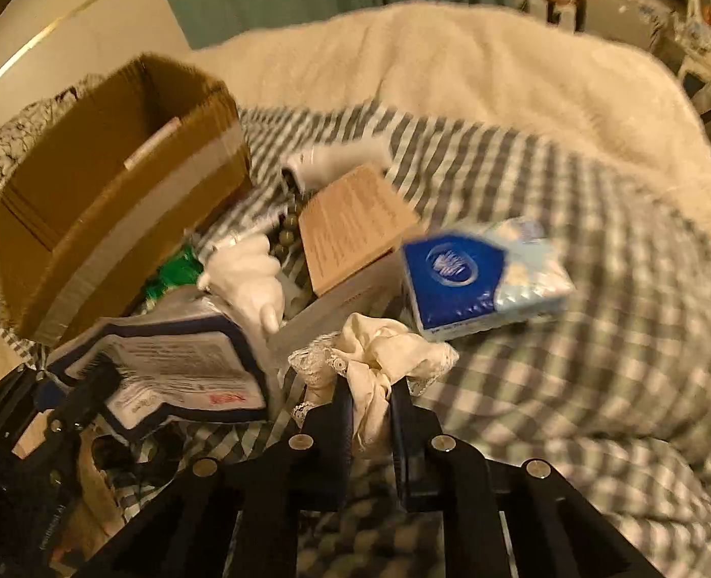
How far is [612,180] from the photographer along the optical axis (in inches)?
6.47

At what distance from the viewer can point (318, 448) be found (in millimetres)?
74

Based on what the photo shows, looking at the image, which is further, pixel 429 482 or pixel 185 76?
pixel 185 76

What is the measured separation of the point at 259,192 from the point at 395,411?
289mm

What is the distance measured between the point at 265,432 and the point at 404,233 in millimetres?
151

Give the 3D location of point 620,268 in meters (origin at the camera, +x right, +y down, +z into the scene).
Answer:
(0.143, -0.013, 0.124)

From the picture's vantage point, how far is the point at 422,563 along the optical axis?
82 millimetres

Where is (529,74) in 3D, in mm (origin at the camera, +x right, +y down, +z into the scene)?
(216, -279, 284)

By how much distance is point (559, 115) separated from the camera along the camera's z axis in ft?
0.865

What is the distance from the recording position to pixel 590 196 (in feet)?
0.494

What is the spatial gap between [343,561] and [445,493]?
3.05 inches

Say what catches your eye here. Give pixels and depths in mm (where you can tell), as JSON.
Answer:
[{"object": "checked blanket", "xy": [600, 286], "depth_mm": 129}, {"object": "white duvet", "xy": [473, 73], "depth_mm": 308}, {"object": "cream lace cloth", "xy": [377, 362]}]

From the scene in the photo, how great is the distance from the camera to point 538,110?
0.899ft

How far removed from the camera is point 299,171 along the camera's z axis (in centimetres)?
26.6

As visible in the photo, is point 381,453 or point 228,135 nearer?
point 381,453

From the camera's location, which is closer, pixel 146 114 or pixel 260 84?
pixel 146 114

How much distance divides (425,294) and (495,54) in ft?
1.281

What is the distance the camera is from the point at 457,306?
0.446 ft
